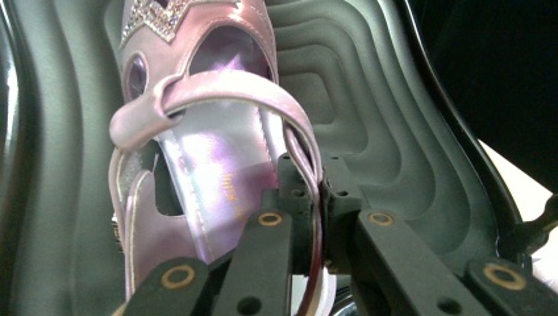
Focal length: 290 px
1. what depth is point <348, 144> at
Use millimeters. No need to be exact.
approximately 184 mm
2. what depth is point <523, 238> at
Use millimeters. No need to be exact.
approximately 172 mm
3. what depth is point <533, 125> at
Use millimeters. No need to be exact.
approximately 1112 mm
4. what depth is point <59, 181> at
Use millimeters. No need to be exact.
approximately 130 mm
